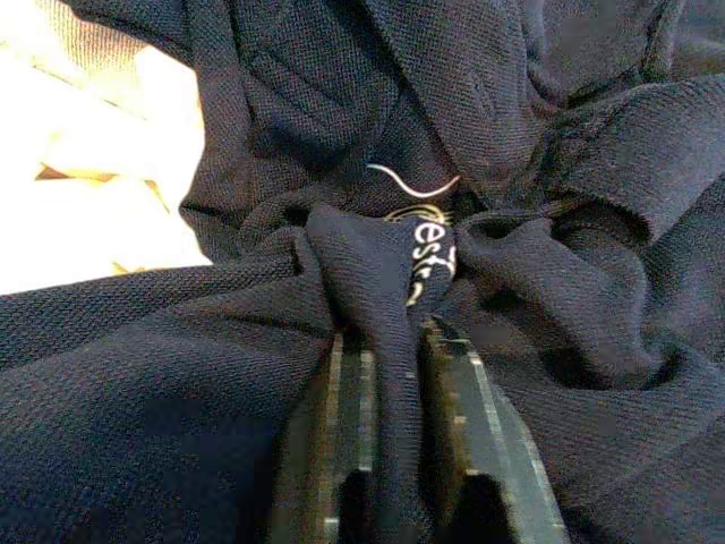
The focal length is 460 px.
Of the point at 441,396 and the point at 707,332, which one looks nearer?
the point at 441,396

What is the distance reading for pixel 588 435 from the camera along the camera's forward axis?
0.079 metres

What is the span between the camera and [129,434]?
6.7 cm

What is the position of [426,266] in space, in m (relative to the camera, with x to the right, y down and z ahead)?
(0.014, -0.001, 0.103)

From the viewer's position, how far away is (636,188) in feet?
0.321

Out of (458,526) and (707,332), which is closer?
(458,526)

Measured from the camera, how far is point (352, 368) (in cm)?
7.6

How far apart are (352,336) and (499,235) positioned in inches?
1.99

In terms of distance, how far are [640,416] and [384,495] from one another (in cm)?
4.7

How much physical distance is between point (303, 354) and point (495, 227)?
5.8 cm

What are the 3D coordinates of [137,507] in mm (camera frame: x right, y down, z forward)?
(-32, 34, 66)

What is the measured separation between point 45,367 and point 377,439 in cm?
5.0

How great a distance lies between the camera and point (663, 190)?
98mm

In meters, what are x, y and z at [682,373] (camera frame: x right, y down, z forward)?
(0.060, 0.019, 0.085)

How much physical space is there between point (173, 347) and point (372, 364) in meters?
0.033

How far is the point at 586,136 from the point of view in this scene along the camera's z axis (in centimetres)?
10.7

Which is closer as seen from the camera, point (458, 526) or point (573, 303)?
point (458, 526)

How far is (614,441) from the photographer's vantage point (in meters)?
0.078

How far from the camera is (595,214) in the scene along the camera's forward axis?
4.13 inches

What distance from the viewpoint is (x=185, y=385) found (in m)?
0.074

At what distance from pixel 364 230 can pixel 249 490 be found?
57mm
